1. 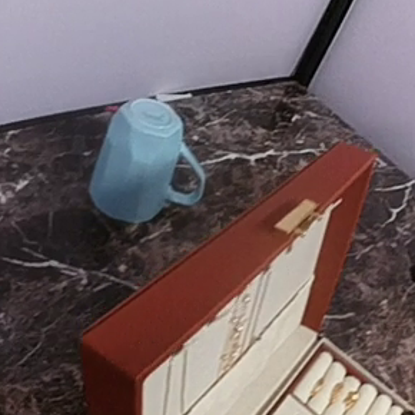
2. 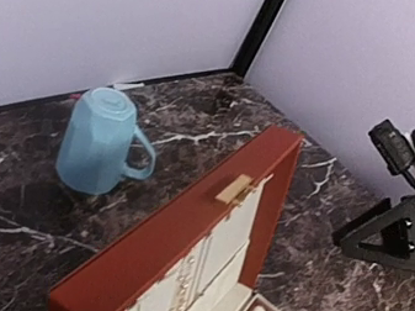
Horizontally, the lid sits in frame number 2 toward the left.
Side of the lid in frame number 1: left.
